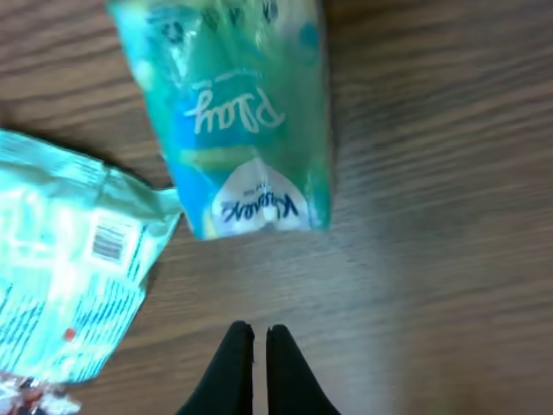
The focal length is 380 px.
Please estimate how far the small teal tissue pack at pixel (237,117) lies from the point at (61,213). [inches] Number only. 3.3
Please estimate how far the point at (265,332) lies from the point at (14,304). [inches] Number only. 4.6
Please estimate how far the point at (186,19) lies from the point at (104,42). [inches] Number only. 2.1
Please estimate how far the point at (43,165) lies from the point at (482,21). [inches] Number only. 5.9
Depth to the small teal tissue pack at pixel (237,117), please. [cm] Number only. 9.3
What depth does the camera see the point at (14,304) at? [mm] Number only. 161
